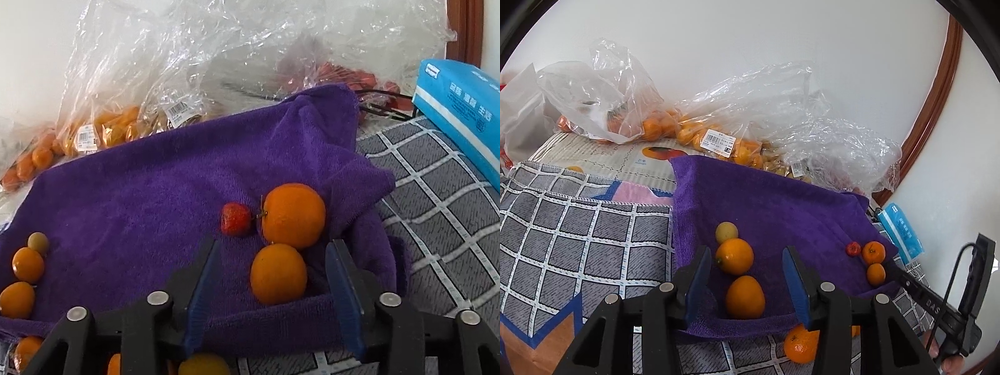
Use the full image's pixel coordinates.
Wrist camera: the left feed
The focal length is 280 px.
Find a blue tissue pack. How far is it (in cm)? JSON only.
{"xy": [490, 134], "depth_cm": 17.3}
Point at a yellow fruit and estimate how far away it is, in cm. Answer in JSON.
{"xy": [204, 374], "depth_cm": 10.8}
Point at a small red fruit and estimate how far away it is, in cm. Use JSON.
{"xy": [235, 218], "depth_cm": 18.5}
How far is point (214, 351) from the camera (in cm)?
11.9
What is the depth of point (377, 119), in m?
0.283
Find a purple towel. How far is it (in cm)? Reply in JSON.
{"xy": [141, 201], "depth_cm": 23.8}
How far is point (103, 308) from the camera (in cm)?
15.5
